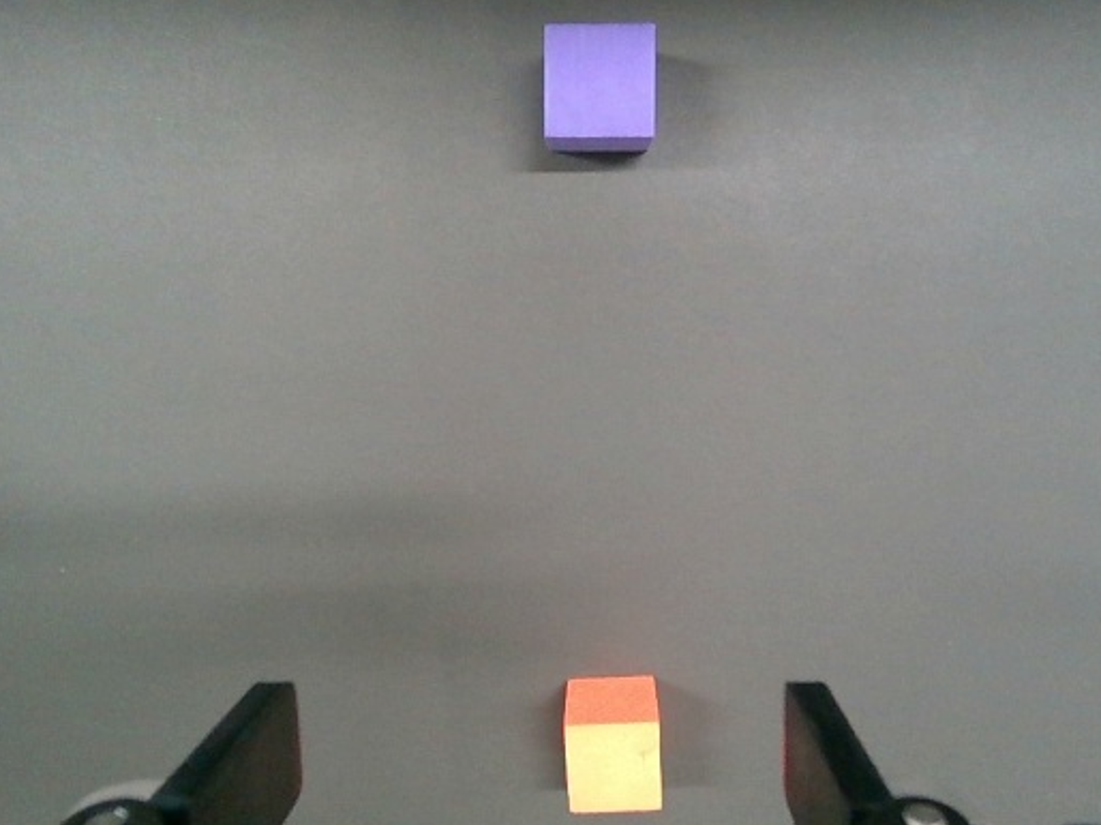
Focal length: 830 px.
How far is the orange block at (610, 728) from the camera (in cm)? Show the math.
Real size: about 8.5 cm
Opposite edges: (609, 678), (614, 813)
Size in the image = sqrt((614 - 609)^2 + (813 - 678)^2) = 135 px
Distance = focal length * real size / size in the image = 830 * 8.5 / 135 = 52.3 cm
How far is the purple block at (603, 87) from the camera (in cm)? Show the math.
Real size: about 6.3 cm
Opposite edges: (543, 87), (656, 87)
Size in the image = 656 - 543 = 113 px
Distance = focal length * real size / size in the image = 830 * 6.3 / 113 = 46.3 cm
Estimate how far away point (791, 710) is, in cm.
14.3
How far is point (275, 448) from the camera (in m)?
0.553
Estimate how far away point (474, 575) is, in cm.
56.7
